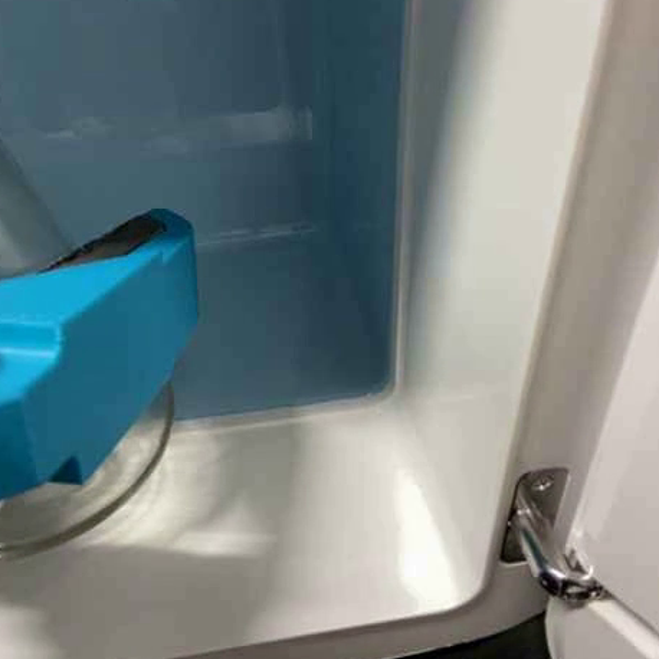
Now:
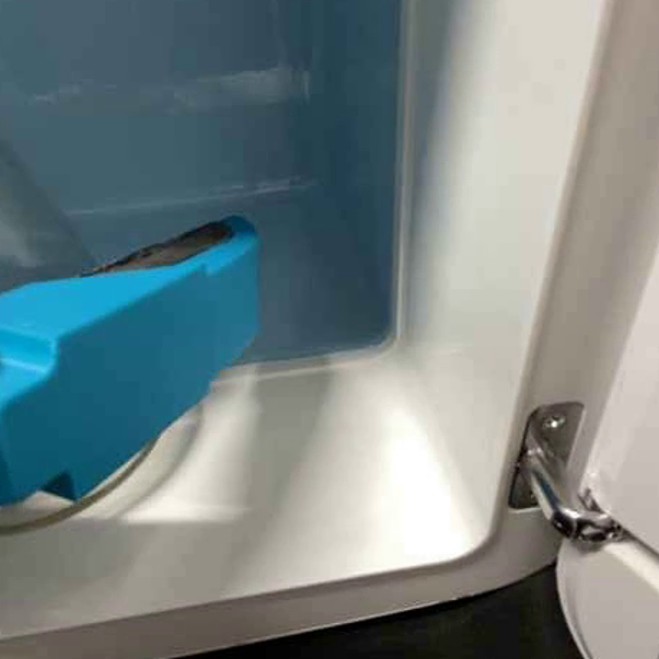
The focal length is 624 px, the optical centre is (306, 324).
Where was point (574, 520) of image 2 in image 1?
[559, 579]
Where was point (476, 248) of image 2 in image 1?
[469, 321]
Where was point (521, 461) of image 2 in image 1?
[511, 520]
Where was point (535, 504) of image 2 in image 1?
[525, 559]
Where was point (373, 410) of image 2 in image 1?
[372, 459]
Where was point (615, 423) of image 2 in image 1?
[596, 492]
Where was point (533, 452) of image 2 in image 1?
[522, 512]
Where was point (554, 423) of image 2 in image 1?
[542, 487]
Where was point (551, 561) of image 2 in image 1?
[541, 611]
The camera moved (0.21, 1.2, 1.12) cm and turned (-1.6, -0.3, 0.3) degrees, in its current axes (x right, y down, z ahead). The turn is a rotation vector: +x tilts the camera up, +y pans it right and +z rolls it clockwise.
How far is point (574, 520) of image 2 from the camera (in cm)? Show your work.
In image 1: (559, 579)
Lens distortion: small
Corrected for the turn = (559, 579) rotated by (1.6, 0.3, -0.3) degrees = (561, 558)
Shift in y = 558 - 520 = 38 px
Pixels from centre = 558 - 324 = 234 px
Depth = (focal length × move down - pixels from centre × move ahead) / shift = (624 × 1.2 - 234 × 1.12) / 38 = (748.8 - 262.08) / 38 = 486.72 / 38 = 12.8 cm
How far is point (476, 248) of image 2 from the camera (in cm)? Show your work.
In image 1: (469, 321)
Lens distortion: small
Corrected for the turn = (469, 321) rotated by (1.6, 0.3, -0.3) degrees = (473, 303)
Shift in y = 303 - 248 = 55 px
Pixels from centre = 303 - 324 = -21 px
Depth = (focal length × move down - pixels from centre × move ahead) / shift = (624 × 1.2 - (-21) × 1.12) / 55 = (748.8 - (-23.52)) / 55 = 772.32 / 55 = 14.0 cm
